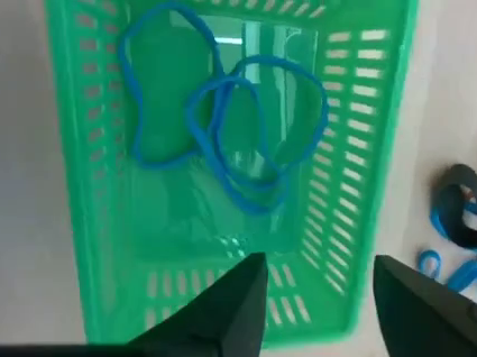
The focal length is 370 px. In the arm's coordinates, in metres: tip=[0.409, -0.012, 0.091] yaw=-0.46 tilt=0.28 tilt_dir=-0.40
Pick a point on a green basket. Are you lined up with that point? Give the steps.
Green basket: at (163, 231)
Going straight down, the gripper lands at: (262, 183)
Offset right in the image ≈ -0.051 m
Offset up in the image ≈ -0.022 m
Image right, in the arm's axes = (cos(yaw), sin(yaw)) = (cos(-0.46), sin(-0.46)) = (0.896, -0.444)
Image up, in the arm's axes = (-sin(yaw), cos(yaw)) = (0.444, 0.896)
Move = offset right × image right + offset up × image up = -0.051 × (0.896, -0.444) + (-0.022) × (0.444, 0.896) = (-0.055, 0.003) m
New position = tip + move = (0.409, -0.012) + (-0.055, 0.003) = (0.354, -0.009) m
Distance to move = √((-0.055)² + 0.003²) = 0.055 m
Lined up (within 0.02 m)? 0.055 ≥ 0.02, so no
